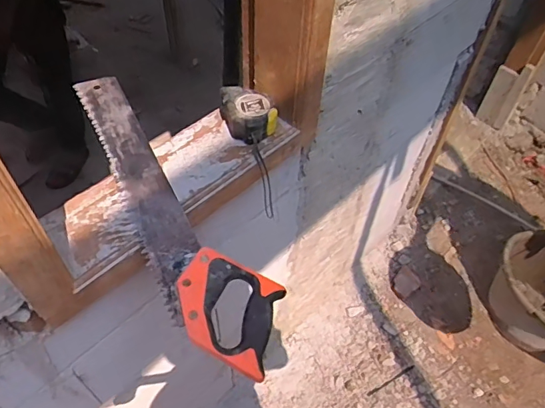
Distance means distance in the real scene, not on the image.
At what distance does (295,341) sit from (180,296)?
39.43 inches

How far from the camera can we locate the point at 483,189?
5.951ft

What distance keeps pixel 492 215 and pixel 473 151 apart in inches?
16.56

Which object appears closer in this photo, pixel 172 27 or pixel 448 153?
pixel 448 153

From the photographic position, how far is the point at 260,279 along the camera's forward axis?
1.867 ft

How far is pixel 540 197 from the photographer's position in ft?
6.108

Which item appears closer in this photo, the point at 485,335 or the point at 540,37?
the point at 485,335

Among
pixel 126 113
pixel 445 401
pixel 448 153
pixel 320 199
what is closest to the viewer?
pixel 126 113

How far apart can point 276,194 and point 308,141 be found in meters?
0.112

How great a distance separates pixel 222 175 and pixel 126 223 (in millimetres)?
149

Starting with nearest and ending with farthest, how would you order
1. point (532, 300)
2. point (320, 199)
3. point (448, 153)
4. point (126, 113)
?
1. point (126, 113)
2. point (320, 199)
3. point (532, 300)
4. point (448, 153)

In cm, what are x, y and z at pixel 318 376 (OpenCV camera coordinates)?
(14.2, 52.6, 143.2)

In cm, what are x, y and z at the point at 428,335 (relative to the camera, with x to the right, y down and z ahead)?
(49.4, 41.6, 148.6)

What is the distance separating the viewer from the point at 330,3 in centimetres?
59.9

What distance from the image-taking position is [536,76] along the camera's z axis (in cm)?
214.7

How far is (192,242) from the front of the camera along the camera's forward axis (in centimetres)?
60.2

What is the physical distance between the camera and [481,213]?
5.788ft

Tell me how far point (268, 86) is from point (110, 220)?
0.304m

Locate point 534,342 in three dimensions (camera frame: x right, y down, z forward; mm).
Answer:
(636, 335, 1135)

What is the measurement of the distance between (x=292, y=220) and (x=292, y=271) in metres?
0.256

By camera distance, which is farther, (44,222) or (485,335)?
(485,335)

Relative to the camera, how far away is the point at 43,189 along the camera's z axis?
6.776 ft

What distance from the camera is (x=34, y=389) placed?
647mm
